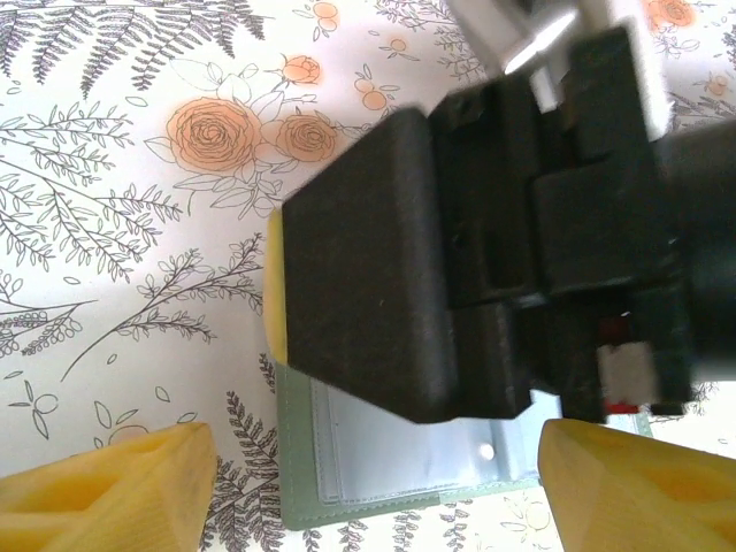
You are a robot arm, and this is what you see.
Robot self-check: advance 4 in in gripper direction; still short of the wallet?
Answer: no
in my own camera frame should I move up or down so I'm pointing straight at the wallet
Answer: down
